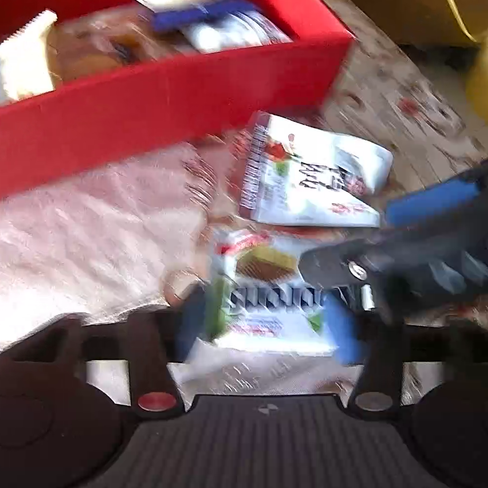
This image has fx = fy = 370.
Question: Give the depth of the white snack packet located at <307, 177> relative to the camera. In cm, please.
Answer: The depth is 21.2 cm.

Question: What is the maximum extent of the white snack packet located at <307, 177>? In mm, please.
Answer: It's 89 mm long.

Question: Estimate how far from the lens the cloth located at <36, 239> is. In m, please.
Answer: Somewhere near 0.178 m.

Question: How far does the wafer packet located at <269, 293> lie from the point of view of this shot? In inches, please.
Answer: Estimated at 6.8 in.

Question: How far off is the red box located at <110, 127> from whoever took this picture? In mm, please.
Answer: Looks like 181 mm.

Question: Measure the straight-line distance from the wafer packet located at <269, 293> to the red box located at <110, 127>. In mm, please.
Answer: roughly 119 mm

